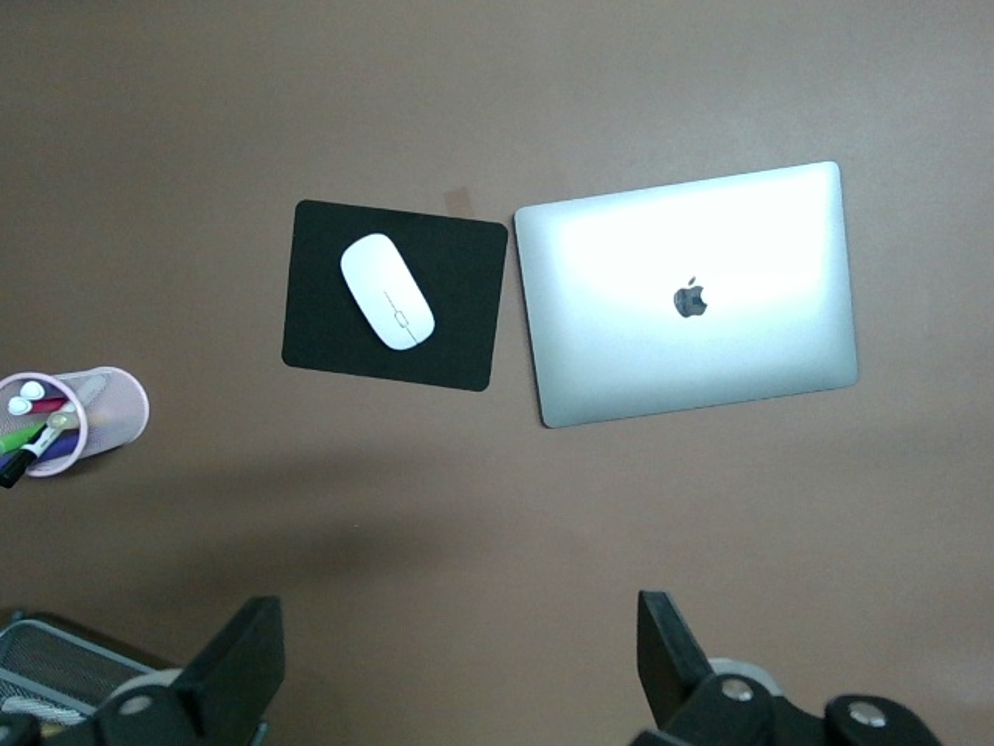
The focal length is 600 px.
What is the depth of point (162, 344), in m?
0.594
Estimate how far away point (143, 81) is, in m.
0.569
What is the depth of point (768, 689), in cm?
10.5
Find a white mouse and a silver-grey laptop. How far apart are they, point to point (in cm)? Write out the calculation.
White mouse: pixel (381, 283), depth ≈ 55.6 cm
Silver-grey laptop: pixel (681, 296), depth ≈ 56.4 cm
Offset in the image plane ≈ 28.0 cm
Depth offset = 56.4 - 55.6 = 0.8 cm
Distance = sqrt(offset in the image plane^2 + depth offset^2) = sqrt(28.0^2 + 0.8^2) = 28.0 cm
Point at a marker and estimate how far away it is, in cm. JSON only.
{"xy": [19, 404], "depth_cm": 47.8}
